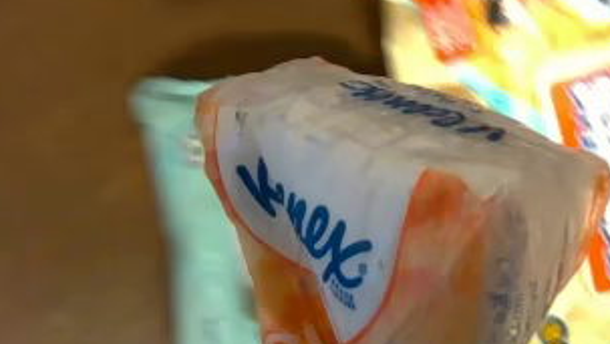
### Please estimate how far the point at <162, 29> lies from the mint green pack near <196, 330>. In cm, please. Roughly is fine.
Approximately 11 cm

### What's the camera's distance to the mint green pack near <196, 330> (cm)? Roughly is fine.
Approximately 22 cm

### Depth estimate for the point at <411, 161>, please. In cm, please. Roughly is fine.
Approximately 7 cm

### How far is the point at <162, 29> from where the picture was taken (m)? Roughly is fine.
Approximately 0.25 m

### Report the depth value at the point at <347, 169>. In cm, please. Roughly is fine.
Approximately 8 cm

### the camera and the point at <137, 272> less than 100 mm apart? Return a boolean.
False

